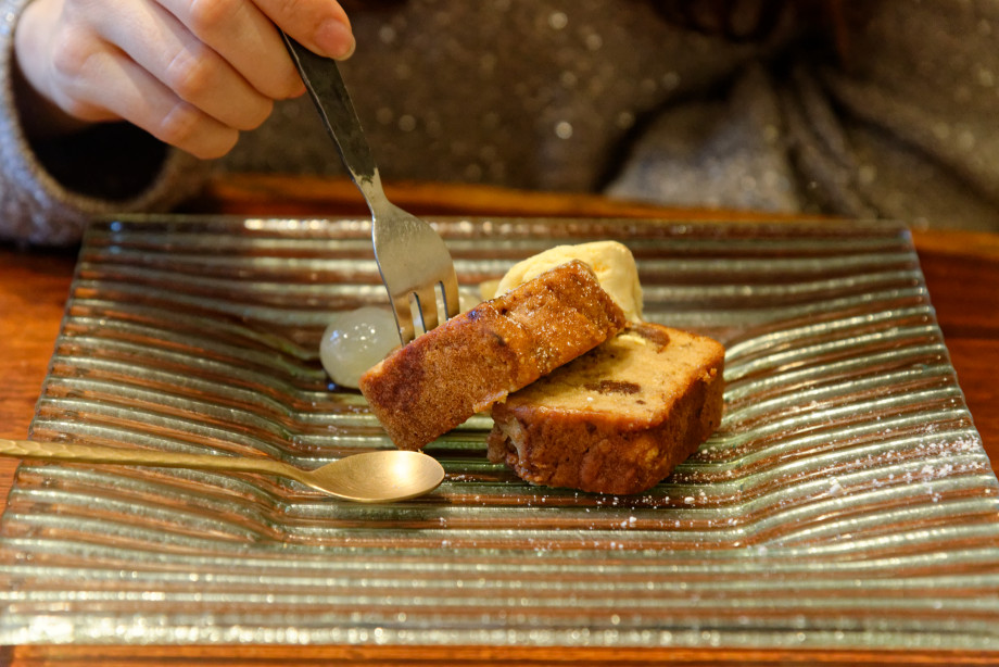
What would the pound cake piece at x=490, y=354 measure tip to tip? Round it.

Best guess, 8 centimetres.

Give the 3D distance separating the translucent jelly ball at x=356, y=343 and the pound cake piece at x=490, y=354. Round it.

About 7 centimetres apart.

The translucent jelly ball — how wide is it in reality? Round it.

About 3 centimetres across.

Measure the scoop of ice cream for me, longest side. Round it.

I'd say 5 centimetres.

